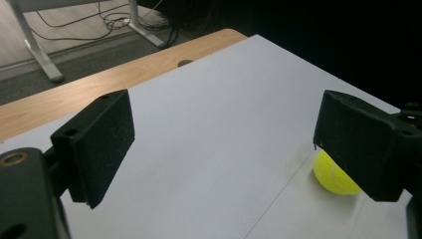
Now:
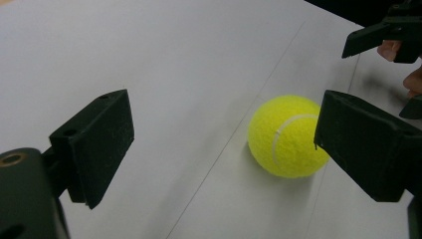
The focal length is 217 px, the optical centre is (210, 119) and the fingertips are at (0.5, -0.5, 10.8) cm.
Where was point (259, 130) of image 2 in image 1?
[323, 160]
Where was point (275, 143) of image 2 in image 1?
[333, 168]
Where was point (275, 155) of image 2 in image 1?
[333, 175]
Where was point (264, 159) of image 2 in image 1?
[325, 178]
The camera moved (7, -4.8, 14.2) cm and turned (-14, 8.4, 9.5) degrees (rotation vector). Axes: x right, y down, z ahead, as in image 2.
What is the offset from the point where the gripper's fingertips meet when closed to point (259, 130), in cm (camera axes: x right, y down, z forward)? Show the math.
Same point in image 1: (323, 160)
Lens distortion: small
Without the rotation = (323, 160) rotated by (14, -8.4, -9.5) degrees = (285, 90)
Parallax in y = 90 - 130 = -40 px
Pixels from centre = 90 - 119 = -29 px
Depth = (focal length × move down - pixels from centre × move ahead) / parallax = (217 × (-4.8) - (-29) × 14.2) / (-40) = (-1041.6 - (-411.8)) / (-40) = -629.8 / (-40) = 15.7 cm
Right of the camera = (x - centre x) × depth / focal length = (259 - 210) × 15.7 / 217 = 3.5 cm
Down from the camera = (y - centre y) × depth / focal length = (130 - 119) × 15.7 / 217 = 0.8 cm
Offset = (right, down, depth) - fingertips = (3.5, 0.8, 15.7) - (0.5, -0.5, 10.8) = (3.0, 1.3, 4.9) cm
Between the fingers? no
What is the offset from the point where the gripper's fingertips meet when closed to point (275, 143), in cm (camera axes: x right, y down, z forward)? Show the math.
Same point in image 1: (333, 168)
Lens distortion: small
Without the rotation = (333, 168) rotated by (14, -8.4, -9.5) degrees = (294, 96)
Parallax in y = 96 - 143 = -47 px
Pixels from centre = 96 - 119 = -23 px
Depth = (focal length × move down - pixels from centre × move ahead) / parallax = (217 × (-4.8) - (-23) × 14.2) / (-47) = (-1041.6 - (-326.6)) / (-47) = -715 / (-47) = 15.2 cm
Right of the camera = (x - centre x) × depth / focal length = (275 - 210) × 15.2 / 217 = 4.6 cm
Down from the camera = (y - centre y) × depth / focal length = (143 - 119) × 15.2 / 217 = 1.7 cm
Offset = (right, down, depth) - fingertips = (4.6, 1.7, 15.2) - (0.5, -0.5, 10.8) = (4.1, 2.2, 4.4) cm
Between the fingers? no
